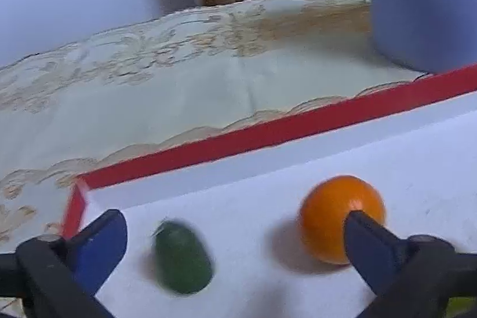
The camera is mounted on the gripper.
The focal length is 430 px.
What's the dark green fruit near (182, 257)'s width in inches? 1.1 inches
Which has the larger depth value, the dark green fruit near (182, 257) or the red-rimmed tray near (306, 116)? the red-rimmed tray
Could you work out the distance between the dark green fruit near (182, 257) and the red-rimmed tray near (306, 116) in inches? 4.6 inches
